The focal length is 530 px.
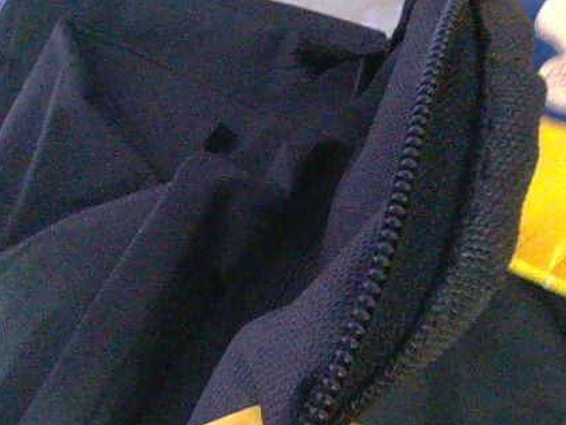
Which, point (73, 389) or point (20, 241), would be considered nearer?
point (73, 389)

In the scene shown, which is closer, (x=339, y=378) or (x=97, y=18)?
(x=339, y=378)

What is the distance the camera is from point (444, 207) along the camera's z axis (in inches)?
2.87

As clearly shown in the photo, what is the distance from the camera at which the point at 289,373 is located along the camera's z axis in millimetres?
73

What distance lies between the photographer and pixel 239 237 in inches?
9.77

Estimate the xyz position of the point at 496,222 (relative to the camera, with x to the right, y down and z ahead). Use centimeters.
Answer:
(2.9, 0.1, 7.1)

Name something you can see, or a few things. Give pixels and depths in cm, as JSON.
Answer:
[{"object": "backpack", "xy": [88, 262], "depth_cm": 24.3}]

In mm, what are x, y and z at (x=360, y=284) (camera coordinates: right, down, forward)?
(10, 9, 69)

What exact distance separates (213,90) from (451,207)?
0.703ft

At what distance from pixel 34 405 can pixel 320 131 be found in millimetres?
182

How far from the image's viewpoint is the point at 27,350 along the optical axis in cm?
23.8

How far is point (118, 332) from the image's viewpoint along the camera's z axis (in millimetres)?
232

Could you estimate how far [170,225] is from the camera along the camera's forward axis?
23.5 centimetres

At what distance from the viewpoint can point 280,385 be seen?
0.243 ft

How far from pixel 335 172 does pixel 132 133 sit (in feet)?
0.344

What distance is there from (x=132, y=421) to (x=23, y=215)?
0.115m

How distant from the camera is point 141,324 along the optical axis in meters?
0.233

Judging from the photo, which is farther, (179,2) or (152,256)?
(179,2)
